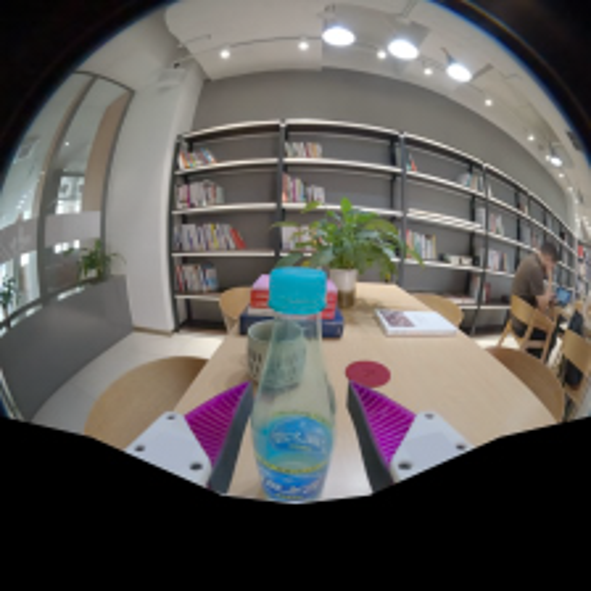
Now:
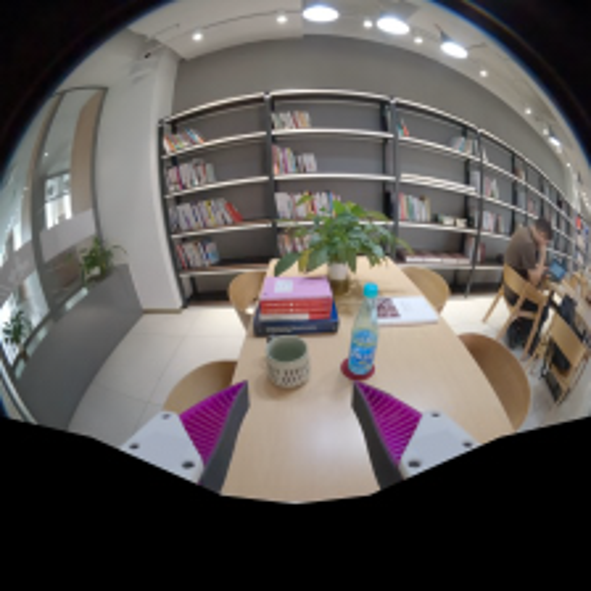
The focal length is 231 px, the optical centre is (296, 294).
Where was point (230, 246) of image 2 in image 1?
[231, 275]
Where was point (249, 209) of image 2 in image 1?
[253, 238]
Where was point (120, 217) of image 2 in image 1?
[125, 226]
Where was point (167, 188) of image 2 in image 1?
[175, 204]
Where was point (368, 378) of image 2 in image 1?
[379, 386]
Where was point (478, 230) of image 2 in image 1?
[484, 269]
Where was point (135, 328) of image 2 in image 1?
[122, 342]
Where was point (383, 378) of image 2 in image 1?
[403, 385]
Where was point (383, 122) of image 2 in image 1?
[392, 158]
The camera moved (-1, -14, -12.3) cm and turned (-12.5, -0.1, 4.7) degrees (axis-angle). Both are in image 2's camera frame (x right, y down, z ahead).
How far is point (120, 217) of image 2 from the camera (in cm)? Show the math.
Same point in image 1: (125, 226)
Lens distortion: too large to triangulate
Estimated depth ≈ 179.4 cm
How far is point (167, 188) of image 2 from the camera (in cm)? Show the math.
Same point in image 1: (175, 204)
Lens distortion: too large to triangulate
Estimated depth ≈ 188.3 cm
